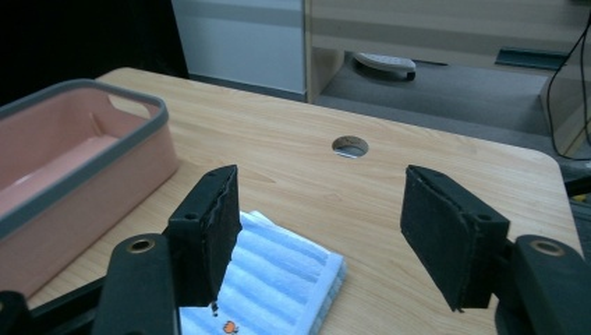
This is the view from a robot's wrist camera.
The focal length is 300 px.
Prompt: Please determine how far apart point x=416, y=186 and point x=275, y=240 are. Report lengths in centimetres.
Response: 21 centimetres.

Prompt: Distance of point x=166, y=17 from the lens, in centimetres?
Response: 131 centimetres.

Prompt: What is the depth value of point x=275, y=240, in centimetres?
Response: 28 centimetres.

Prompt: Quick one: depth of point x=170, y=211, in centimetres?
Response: 34 centimetres.

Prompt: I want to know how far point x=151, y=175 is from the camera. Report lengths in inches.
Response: 14 inches.

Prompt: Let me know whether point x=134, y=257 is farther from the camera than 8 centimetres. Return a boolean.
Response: False

